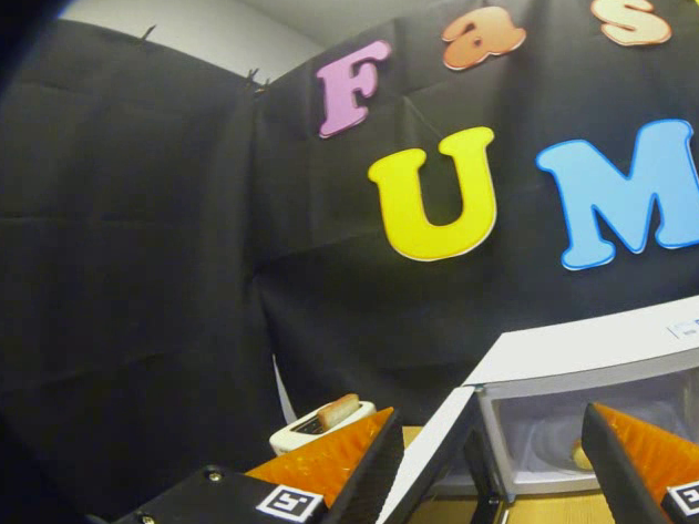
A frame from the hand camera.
From the lens, point column 606, row 53 is about 21.3 in away.
Looking through the camera, point column 551, row 255 is about 25.0 in away.
Looking through the camera, point column 228, row 296 is about 38.1 in away.
The estimated depth of point column 668, row 359 from the camera is 9.6 in.
From the lens, point column 321, row 319 is about 37.4 in away.
In camera coordinates, point column 633, row 299 has a depth of 20.8 in.
The distance of point column 695, row 167 from point column 551, row 255 is about 14.8 in.
The Euclidean distance from point column 228, row 296 to point column 633, row 299 measures 38.4 in.
